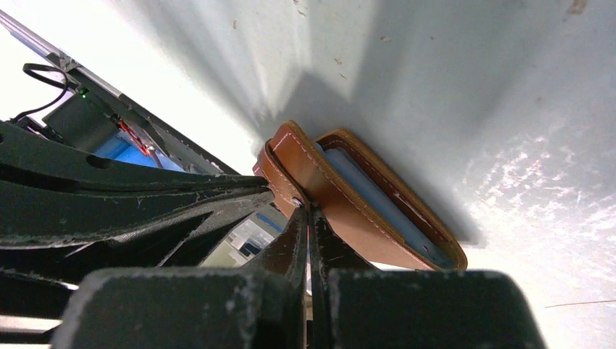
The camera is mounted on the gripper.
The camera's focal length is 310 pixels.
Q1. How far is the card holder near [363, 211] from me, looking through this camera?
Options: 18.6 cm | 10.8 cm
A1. 10.8 cm

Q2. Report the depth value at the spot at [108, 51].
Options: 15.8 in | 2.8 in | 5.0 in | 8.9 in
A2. 8.9 in

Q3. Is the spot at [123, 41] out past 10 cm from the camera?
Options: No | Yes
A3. Yes

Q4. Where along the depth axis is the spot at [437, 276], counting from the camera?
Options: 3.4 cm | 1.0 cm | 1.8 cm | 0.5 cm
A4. 3.4 cm

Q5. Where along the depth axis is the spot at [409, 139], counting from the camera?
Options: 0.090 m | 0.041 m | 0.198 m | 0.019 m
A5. 0.090 m

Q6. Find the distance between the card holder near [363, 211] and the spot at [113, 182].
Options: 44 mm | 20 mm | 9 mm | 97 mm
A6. 97 mm

